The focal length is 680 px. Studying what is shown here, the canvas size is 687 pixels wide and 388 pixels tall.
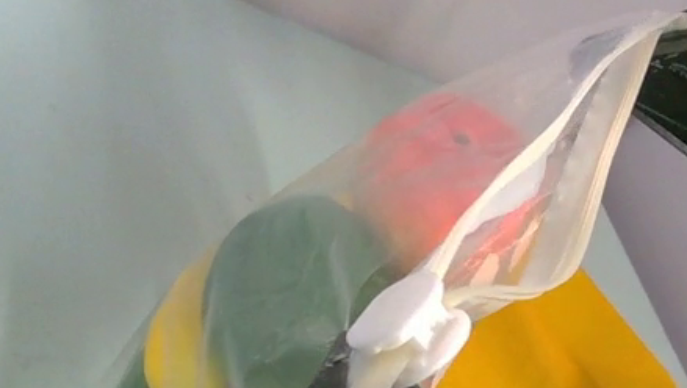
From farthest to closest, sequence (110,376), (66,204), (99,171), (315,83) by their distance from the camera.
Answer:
(315,83) > (99,171) > (66,204) > (110,376)

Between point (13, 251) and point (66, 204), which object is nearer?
point (13, 251)

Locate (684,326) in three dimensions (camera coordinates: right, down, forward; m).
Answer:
(0.458, 0.177, 0.868)

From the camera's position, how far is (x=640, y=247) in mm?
941

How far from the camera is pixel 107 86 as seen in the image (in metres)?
0.50

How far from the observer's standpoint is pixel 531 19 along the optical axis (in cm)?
81.5

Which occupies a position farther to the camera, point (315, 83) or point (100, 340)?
point (315, 83)

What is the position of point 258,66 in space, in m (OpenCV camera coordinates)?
(-0.076, -0.114, 0.632)

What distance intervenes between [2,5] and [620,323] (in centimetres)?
57.5

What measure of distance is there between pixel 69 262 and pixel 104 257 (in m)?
0.02

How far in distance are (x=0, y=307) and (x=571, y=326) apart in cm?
50.0

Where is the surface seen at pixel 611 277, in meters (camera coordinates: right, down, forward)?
(0.331, 0.104, 0.811)

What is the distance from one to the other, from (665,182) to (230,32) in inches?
25.37

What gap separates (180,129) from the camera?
1.711 feet

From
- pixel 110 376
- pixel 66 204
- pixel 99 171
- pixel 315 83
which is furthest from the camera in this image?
pixel 315 83

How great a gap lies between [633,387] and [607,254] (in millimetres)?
255

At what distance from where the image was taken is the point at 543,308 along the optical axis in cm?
65.0

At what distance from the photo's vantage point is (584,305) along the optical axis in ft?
2.08

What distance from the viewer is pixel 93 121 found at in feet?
1.56

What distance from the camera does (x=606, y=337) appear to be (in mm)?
630

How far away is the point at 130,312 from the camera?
1.315 ft

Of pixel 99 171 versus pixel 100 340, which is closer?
pixel 100 340

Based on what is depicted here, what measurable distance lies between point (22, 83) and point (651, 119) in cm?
38.6
